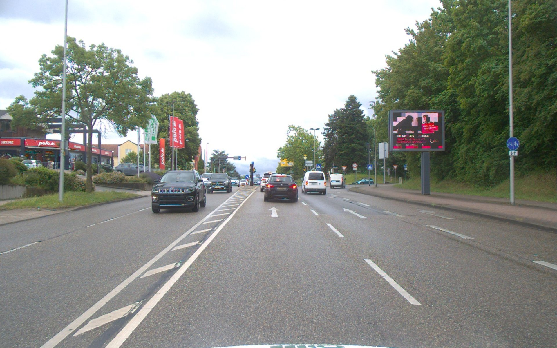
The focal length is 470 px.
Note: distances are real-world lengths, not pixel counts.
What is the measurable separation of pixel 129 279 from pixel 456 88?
104ft

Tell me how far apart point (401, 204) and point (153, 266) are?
20.1 meters

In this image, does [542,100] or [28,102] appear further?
[28,102]

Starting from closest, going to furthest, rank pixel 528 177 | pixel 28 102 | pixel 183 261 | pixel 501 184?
pixel 183 261 → pixel 28 102 → pixel 528 177 → pixel 501 184

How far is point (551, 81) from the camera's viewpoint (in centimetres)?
2243

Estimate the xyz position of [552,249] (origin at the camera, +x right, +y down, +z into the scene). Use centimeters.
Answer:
(577, 159, 1003)

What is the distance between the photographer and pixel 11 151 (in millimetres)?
62952

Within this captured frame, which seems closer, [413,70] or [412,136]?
[412,136]

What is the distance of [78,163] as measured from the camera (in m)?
64.7

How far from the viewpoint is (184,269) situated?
292 inches

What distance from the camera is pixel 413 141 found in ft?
110

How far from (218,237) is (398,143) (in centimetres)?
2467

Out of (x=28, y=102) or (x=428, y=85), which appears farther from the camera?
(x=428, y=85)

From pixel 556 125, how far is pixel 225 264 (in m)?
23.1

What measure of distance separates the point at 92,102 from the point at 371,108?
1244 inches

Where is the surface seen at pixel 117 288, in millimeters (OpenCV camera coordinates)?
(-2169, 1461, 6140)

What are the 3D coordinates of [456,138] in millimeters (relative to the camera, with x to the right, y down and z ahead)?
(14975, -2690, 40402)

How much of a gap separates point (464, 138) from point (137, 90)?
83.9 ft

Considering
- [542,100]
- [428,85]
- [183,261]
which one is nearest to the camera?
[183,261]

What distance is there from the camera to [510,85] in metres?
25.5

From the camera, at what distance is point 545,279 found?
7.12 m

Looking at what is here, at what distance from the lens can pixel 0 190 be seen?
93.8 feet

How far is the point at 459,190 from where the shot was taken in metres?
34.3
